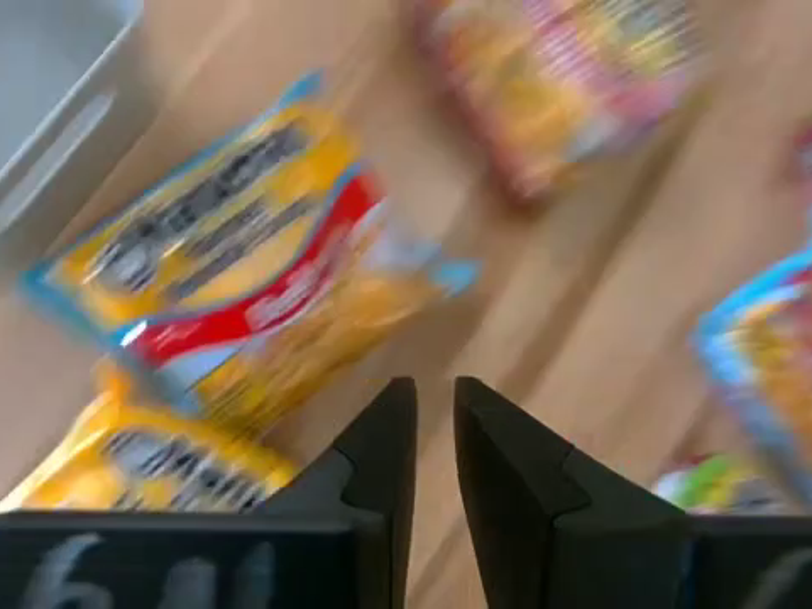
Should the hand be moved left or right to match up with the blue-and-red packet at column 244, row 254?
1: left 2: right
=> 1
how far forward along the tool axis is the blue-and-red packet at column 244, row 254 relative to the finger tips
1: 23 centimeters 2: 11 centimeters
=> 2
